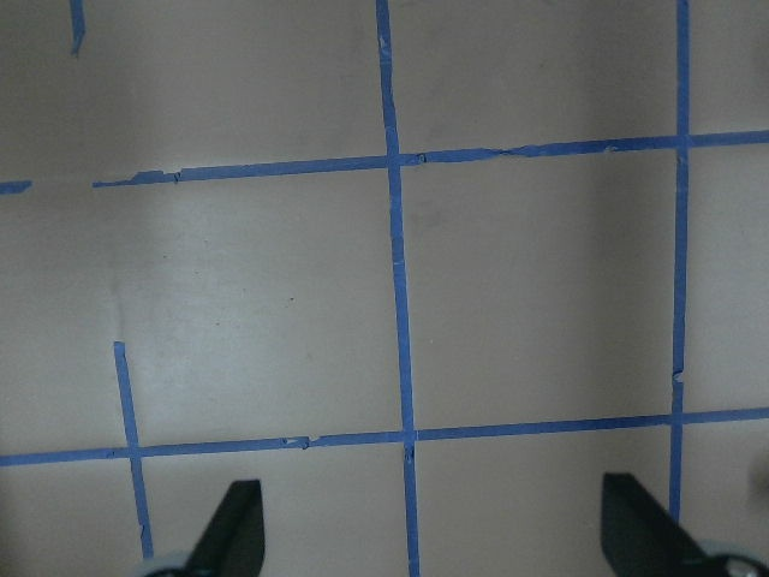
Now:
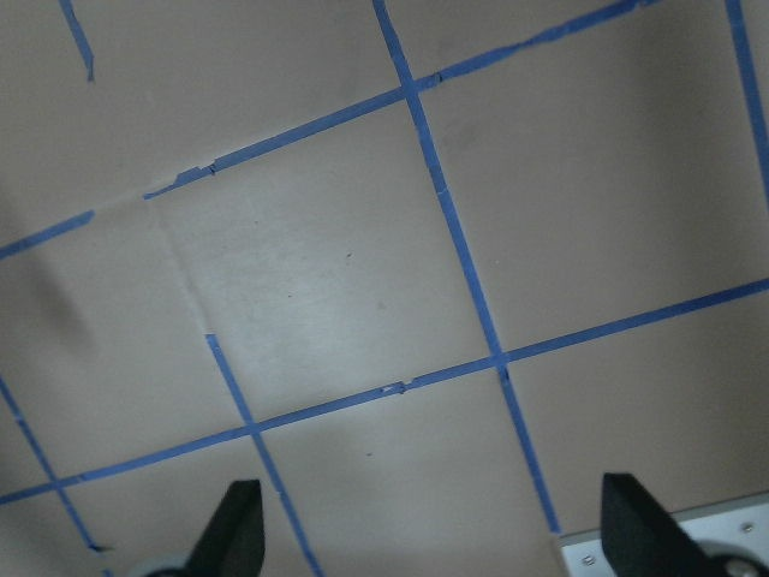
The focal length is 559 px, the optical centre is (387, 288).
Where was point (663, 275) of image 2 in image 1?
[574, 391]
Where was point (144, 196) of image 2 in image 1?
[94, 183]
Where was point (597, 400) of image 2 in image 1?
[489, 496]
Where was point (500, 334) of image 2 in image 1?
[415, 412]
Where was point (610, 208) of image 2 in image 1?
[543, 319]
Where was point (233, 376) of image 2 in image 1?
[131, 392]
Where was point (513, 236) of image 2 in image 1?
[452, 321]
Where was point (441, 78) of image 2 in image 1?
[425, 159]
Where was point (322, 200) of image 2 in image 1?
[280, 238]
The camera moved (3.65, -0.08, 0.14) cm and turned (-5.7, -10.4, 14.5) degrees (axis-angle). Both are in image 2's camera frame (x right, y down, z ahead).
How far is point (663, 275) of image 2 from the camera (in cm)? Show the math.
Match in image 1: (574, 391)
Lens distortion: small
Corrected for the turn = (574, 391) rotated by (5.7, 10.4, -14.5) degrees = (707, 274)
Disparity in x = 707 - 663 = 44 px
Pixels from centre = 707 - 387 = 320 px
Depth = (focal length * move right - pixels from centre * move ahead) / disparity = (559 * 3.65 - 320 * 0.14) / 44 = (2040.35 - 44.8) / 44 = 1995.55 / 44 = 45.4 cm
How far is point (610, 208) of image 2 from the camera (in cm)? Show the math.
Match in image 1: (543, 319)
Lens distortion: small
Corrected for the turn = (543, 319) rotated by (5.7, 10.4, -14.5) degrees = (655, 207)
Disparity in x = 655 - 610 = 45 px
Pixels from centre = 655 - 387 = 268 px
Depth = (focal length * move right - pixels from centre * move ahead) / disparity = (559 * 3.65 - 268 * 0.14) / 45 = (2040.35 - 37.52) / 45 = 2002.83 / 45 = 44.5 cm
